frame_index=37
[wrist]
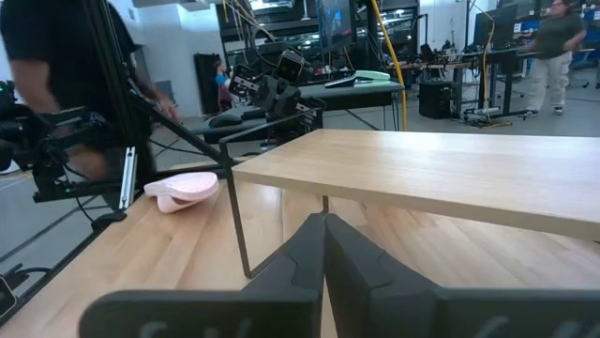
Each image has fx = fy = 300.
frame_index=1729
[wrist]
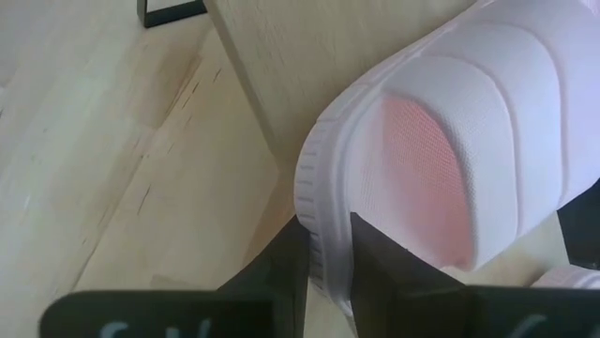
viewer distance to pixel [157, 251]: 9 inches
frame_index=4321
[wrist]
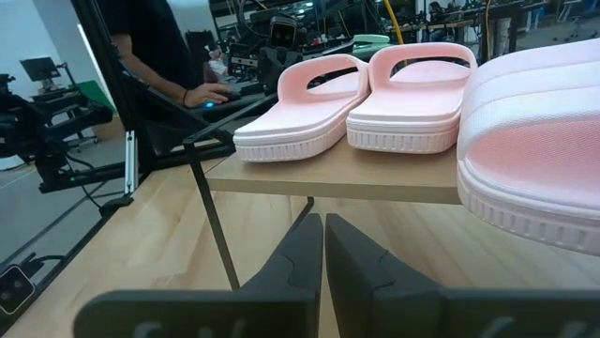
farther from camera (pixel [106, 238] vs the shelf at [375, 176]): pixel [106, 238]
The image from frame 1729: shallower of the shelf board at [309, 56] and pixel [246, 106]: the shelf board at [309, 56]
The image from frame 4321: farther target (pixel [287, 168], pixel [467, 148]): pixel [287, 168]
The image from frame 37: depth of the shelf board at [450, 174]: 10 inches
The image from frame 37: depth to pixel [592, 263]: 13 inches
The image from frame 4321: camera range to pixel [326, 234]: 4 inches
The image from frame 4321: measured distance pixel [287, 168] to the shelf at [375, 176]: 3 inches
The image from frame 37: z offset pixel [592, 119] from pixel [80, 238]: 120 inches
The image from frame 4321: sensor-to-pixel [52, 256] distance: 18 inches
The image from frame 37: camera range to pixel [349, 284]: 3 inches
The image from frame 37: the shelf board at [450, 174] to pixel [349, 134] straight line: 7 inches
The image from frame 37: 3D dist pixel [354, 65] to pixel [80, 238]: 42 inches
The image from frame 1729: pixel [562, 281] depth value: 8 inches
